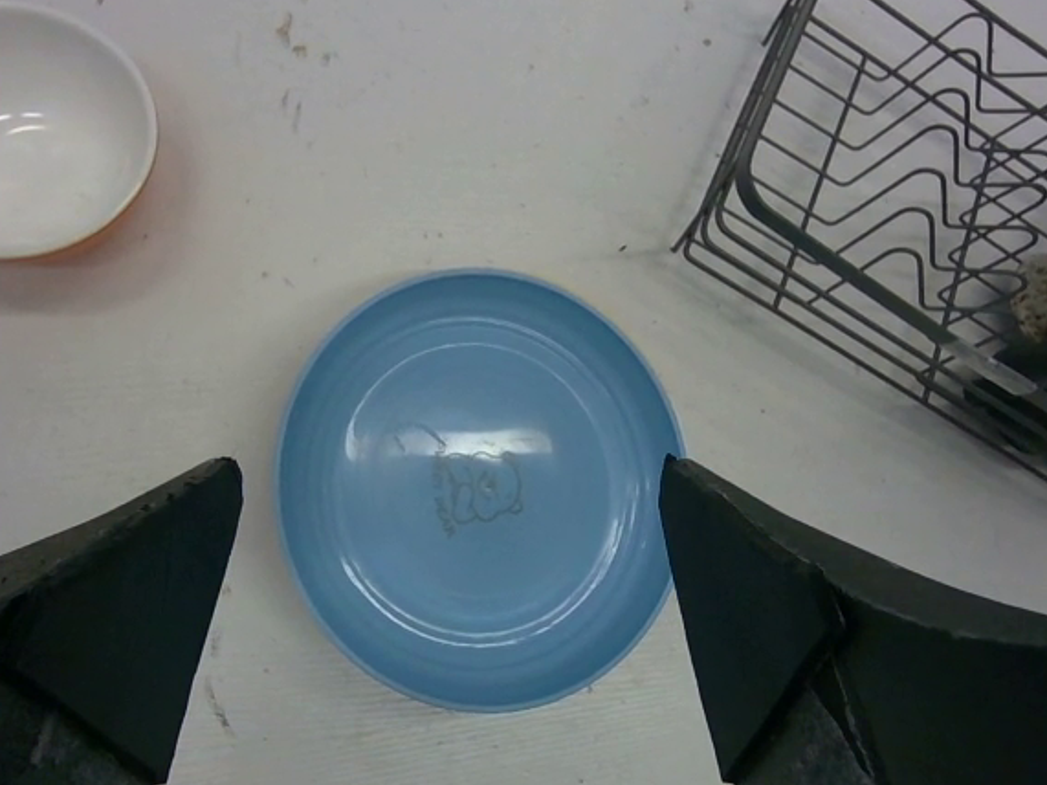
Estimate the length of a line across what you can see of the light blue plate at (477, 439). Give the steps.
True span: about 19.7 cm
Opposite edges: (458, 706), (494, 271)
Span in pixels = sqrt((494 - 458)^2 + (706 - 271)^2) = 436 px
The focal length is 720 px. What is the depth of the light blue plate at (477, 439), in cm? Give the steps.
Depth = focal length * true span / span in pixels = 720 * 19.7 / 436 = 32.5 cm
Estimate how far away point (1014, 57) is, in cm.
53.3
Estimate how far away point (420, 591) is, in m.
0.32
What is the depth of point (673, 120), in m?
0.44
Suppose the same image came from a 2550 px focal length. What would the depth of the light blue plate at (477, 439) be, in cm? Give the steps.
Depth = focal length * true span / span in pixels = 2550 * 19.7 / 436 = 115.2 cm
